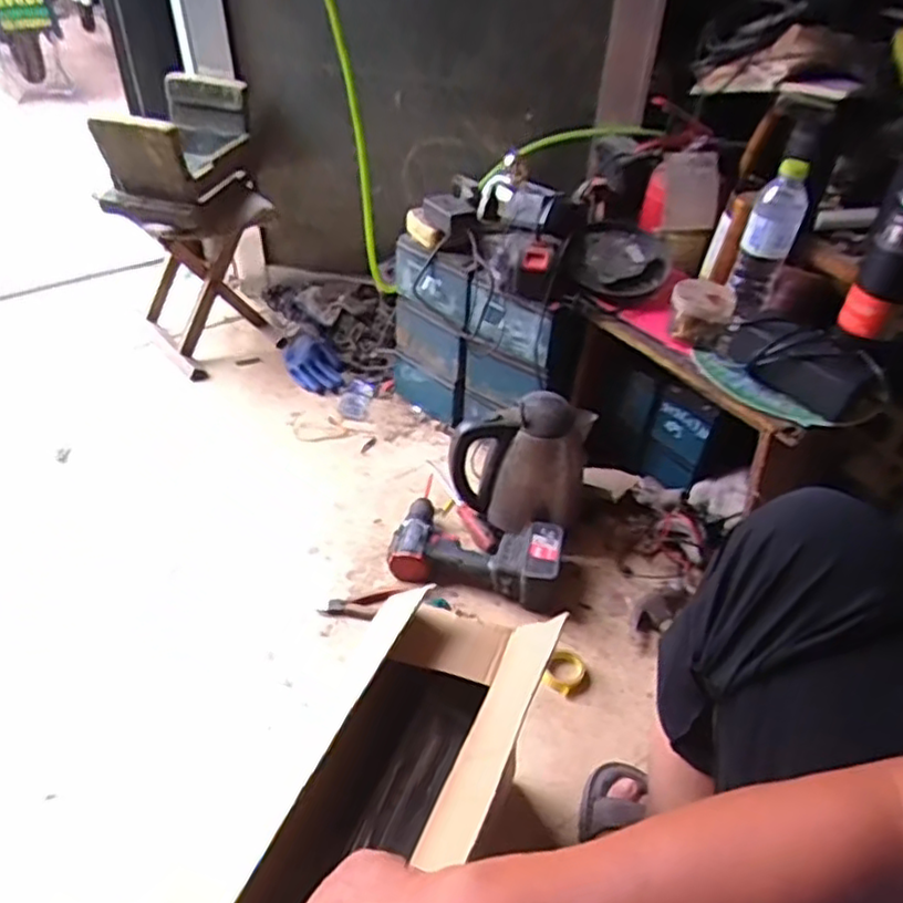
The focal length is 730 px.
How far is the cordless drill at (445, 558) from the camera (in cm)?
107.4
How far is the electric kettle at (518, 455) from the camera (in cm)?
109.0
